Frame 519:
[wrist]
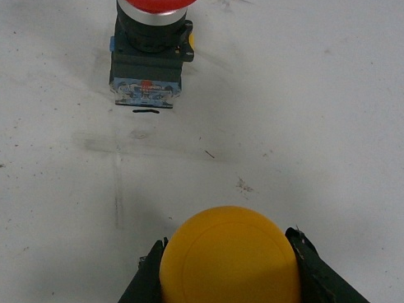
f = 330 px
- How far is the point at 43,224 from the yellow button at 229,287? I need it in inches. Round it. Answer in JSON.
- {"answer_in": 4}
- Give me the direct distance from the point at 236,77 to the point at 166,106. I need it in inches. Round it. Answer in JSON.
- {"answer_in": 2}
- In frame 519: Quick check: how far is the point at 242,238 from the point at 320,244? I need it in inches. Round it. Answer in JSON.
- {"answer_in": 4}
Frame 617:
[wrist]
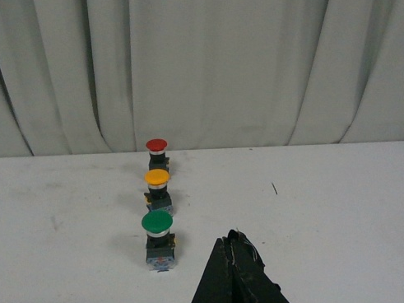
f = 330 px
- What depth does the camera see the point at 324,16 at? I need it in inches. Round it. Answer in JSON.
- {"answer_in": 23}
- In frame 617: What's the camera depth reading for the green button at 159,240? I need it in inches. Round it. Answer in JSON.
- {"answer_in": 15}
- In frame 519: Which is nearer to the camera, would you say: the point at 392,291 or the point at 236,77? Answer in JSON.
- {"answer": "point at 392,291"}
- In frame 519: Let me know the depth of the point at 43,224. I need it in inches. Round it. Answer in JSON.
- {"answer_in": 6}
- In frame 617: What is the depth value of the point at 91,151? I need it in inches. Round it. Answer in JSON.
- {"answer_in": 27}
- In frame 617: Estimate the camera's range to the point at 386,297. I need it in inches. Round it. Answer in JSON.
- {"answer_in": 15}
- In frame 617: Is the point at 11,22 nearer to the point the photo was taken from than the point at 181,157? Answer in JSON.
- {"answer": true}
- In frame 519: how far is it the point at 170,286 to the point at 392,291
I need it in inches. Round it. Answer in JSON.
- {"answer_in": 6}
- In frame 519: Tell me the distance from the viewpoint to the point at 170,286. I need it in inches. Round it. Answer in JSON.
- {"answer_in": 3}
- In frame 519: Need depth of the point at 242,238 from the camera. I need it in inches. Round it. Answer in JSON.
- {"answer_in": 3}
